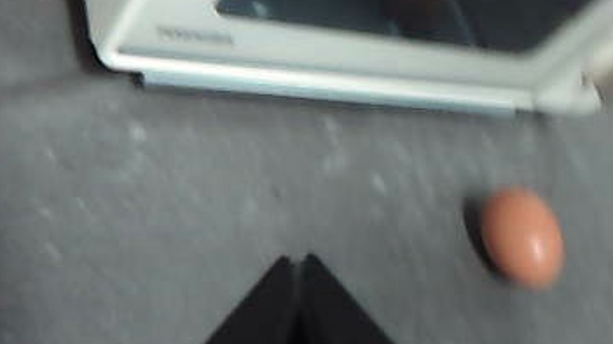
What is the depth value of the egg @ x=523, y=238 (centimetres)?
45.8 cm or so.
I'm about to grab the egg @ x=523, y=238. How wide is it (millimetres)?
Looks like 47 mm.
